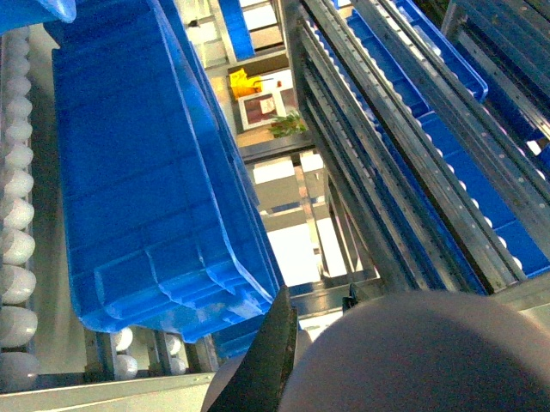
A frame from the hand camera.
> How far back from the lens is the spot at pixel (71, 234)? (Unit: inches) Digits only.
14.1
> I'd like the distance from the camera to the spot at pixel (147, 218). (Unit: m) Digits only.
0.357
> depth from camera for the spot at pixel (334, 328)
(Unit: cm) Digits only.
7.3
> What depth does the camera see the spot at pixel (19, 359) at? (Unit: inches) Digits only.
10.3
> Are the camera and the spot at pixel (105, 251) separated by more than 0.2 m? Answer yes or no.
Yes
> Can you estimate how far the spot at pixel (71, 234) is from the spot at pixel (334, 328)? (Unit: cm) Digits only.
36.7
